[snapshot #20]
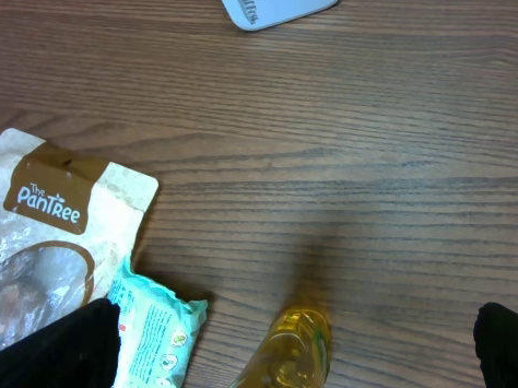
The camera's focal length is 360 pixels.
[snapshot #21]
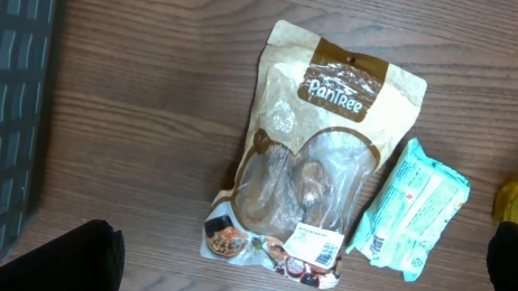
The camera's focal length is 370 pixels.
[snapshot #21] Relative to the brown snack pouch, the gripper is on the left.
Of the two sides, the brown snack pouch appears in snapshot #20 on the left.
